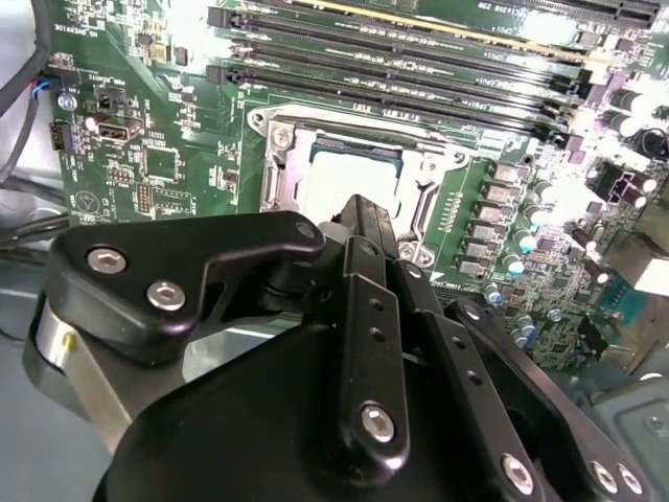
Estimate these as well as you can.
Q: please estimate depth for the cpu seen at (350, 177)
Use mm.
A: 193 mm
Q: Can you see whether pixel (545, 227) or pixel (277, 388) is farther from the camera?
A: pixel (545, 227)
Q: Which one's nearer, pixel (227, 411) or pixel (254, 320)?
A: pixel (227, 411)
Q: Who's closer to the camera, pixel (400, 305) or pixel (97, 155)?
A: pixel (400, 305)
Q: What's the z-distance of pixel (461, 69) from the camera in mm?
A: 174 mm
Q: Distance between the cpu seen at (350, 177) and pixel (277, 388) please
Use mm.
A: 136 mm
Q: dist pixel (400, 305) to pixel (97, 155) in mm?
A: 174 mm
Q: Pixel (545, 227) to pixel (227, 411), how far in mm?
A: 195 mm
